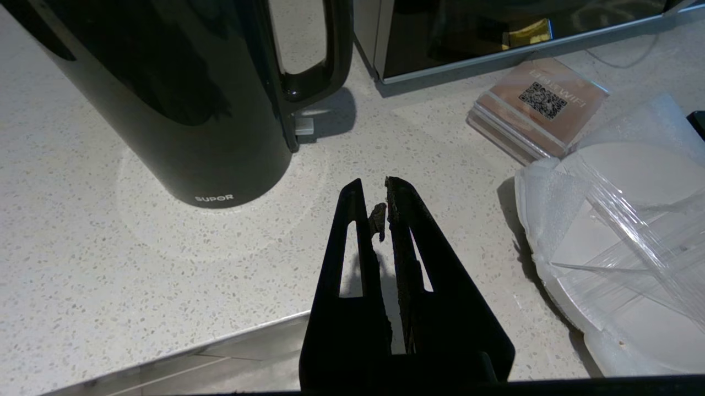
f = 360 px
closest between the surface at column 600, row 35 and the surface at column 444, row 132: the surface at column 444, row 132
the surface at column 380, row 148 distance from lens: 37 centimetres
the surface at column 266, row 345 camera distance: 30 centimetres
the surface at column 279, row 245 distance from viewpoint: 32 centimetres
